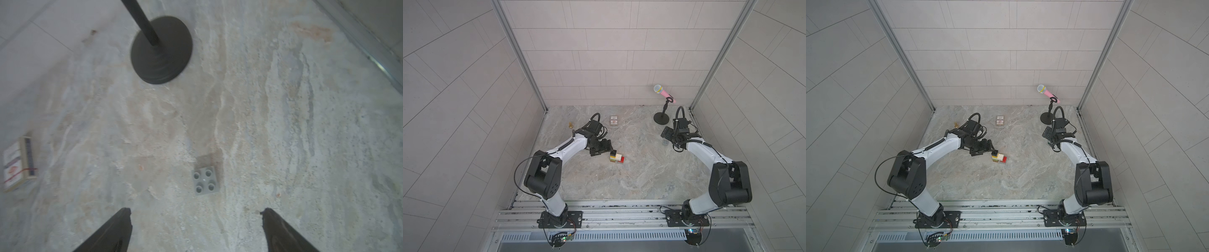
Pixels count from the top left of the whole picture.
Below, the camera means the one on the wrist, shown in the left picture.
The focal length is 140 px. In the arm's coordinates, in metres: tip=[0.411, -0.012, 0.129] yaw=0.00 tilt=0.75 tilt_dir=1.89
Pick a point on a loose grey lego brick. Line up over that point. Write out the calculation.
Loose grey lego brick: at (205, 183)
Spot straight below the gripper: (217, 191)
Offset right in the picture ~ -0.014 m
Offset up in the picture ~ 0.011 m
Picture right, in the arm's axes = (cos(yaw), sin(yaw)) = (cos(0.00), sin(0.00)) = (1.000, 0.000)
Picture up, in the arm's axes = (-sin(yaw), cos(yaw)) = (0.000, 1.000)
Move = offset right * picture right + offset up * picture up = -0.014 * (1.000, 0.000) + 0.011 * (0.000, 1.000) = (-0.014, 0.011) m
Target = tip + move = (0.411, -0.012) + (-0.014, 0.011) = (0.397, -0.001) m
Length of the move = sqrt((-0.014)**2 + 0.011**2) = 0.018 m
Lined up already (within 0.02 m)? 0.018 < 0.02, so yes
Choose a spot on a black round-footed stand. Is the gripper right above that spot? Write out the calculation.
Black round-footed stand: at (161, 50)
Spot straight below the gripper: (217, 191)
Offset right in the picture ~ -0.090 m
Offset up in the picture ~ 0.217 m
Picture right, in the arm's axes = (cos(yaw), sin(yaw)) = (cos(0.00), sin(0.00)) = (1.000, 0.000)
Picture up, in the arm's axes = (-sin(yaw), cos(yaw)) = (0.000, 1.000)
Move = offset right * picture right + offset up * picture up = -0.090 * (1.000, 0.000) + 0.217 * (0.000, 1.000) = (-0.090, 0.217) m
Target = tip + move = (0.411, -0.012) + (-0.090, 0.217) = (0.321, 0.205) m
Length of the move = sqrt((-0.090)**2 + 0.217**2) = 0.235 m
Lined up (within 0.02 m)? 0.235 >= 0.02, so no
